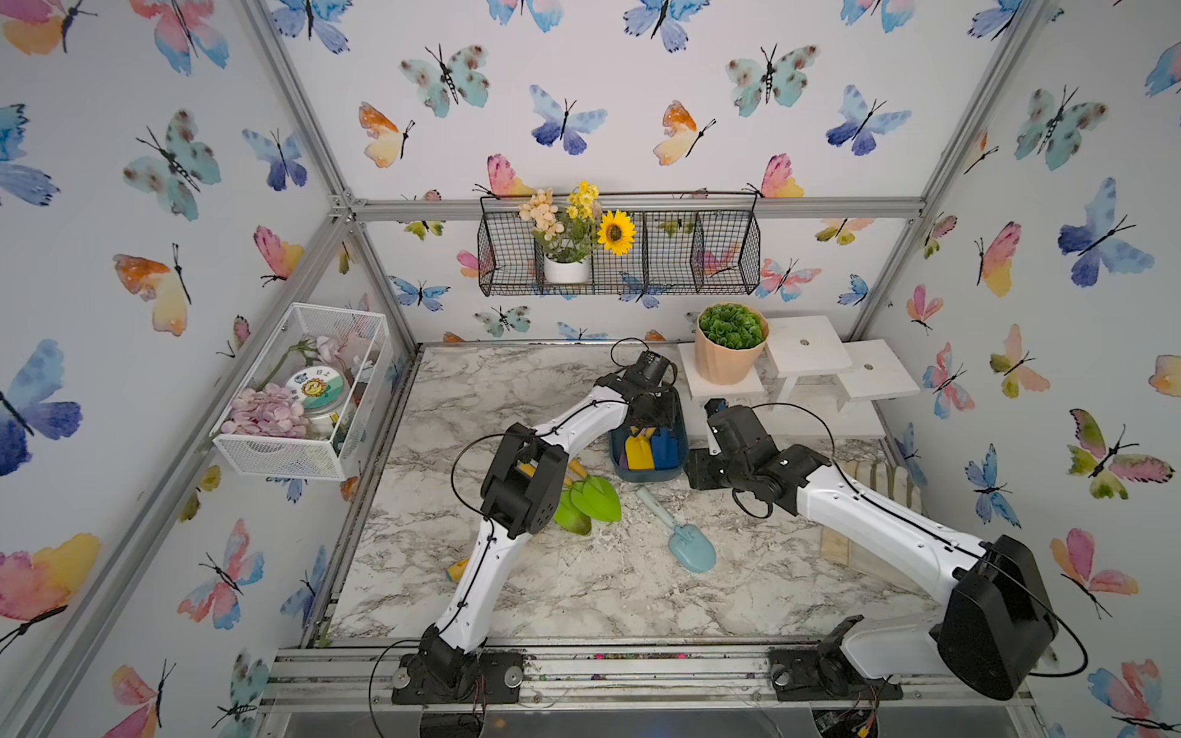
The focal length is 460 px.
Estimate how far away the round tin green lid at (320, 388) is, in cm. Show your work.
Physical span ≈ 6.4 cm
Endpoints: (303, 404), (337, 371)
Span in pixels = √((337 - 303)² + (404 - 371)²) = 47 px
Depth = focal length × physical span / span in pixels = 460 × 6.4 / 47 = 62.6 cm
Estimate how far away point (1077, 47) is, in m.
0.730
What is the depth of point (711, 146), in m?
0.886
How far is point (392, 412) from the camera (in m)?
1.159
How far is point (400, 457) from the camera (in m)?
1.019
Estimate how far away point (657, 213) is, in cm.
94.8
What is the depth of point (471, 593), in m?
0.632
